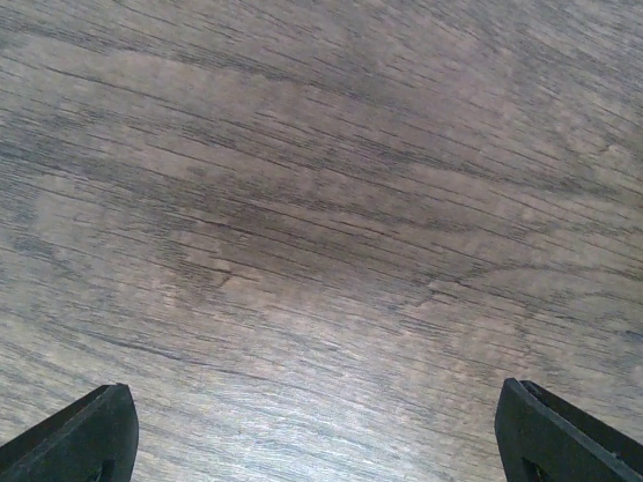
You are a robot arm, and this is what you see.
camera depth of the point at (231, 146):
12.8 cm
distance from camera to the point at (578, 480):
6.7 cm
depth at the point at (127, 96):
12.3 cm
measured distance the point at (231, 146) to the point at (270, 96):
1.8 cm
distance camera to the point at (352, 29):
12.9 cm
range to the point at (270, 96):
12.8 cm
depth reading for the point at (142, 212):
12.6 cm
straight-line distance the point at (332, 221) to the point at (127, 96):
6.6 cm
